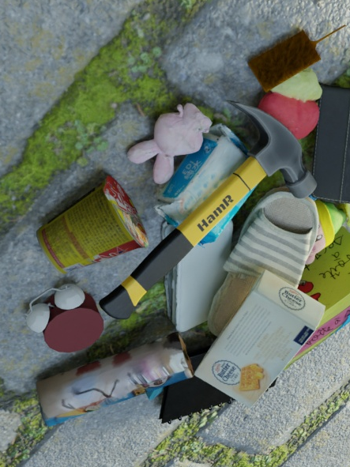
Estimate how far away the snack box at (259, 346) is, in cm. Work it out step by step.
Edges: (296, 287), (223, 393)
Real size ≈ 18.7 cm
Size in pixels = √((296 − 223)² + (393 − 287)²) = 129 px
Focal length ≈ 720 px
Depth = focal length × real size / size in pixels = 720 × 18.7 / 129 = 104.4 cm
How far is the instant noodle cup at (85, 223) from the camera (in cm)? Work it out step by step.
Edges: (46, 255), (134, 207)
Real size ≈ 12.7 cm
Size in pixels = √((134 − 46)² + (255 − 207)²) = 100 px
Depth = focal length × real size / size in pixels = 720 × 12.7 / 100 = 91.4 cm
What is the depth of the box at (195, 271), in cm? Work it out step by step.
Edges: (230, 222), (182, 332)
Real size ≈ 17.6 cm
Size in pixels = √((230 − 182)² + (332 − 222)²) = 120 px
Depth = focal length × real size / size in pixels = 720 × 17.6 / 120 = 105.6 cm
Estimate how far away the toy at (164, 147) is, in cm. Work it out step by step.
Edges: (209, 119), (153, 180)
Real size ≈ 10.4 cm
Size in pixels = √((209 − 153)² + (180 − 119)²) = 83 px
Depth = focal length × real size / size in pixels = 720 × 10.4 / 83 = 90.2 cm
